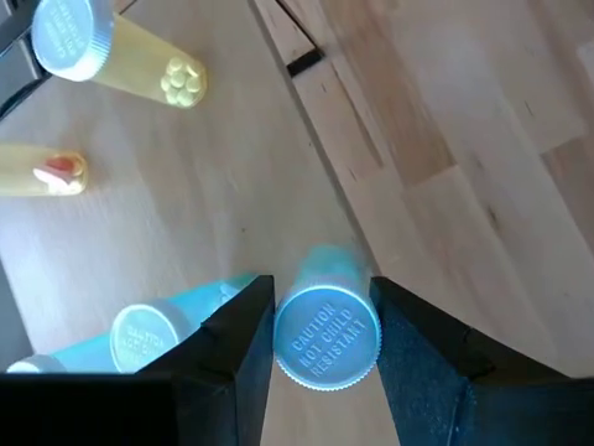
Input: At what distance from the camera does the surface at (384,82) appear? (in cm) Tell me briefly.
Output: Somewhere near 28.7 centimeters.
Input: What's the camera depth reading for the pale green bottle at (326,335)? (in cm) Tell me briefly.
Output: Close to 8.5 centimeters.
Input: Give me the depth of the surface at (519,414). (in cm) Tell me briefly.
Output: Its depth is about 4.9 centimeters.
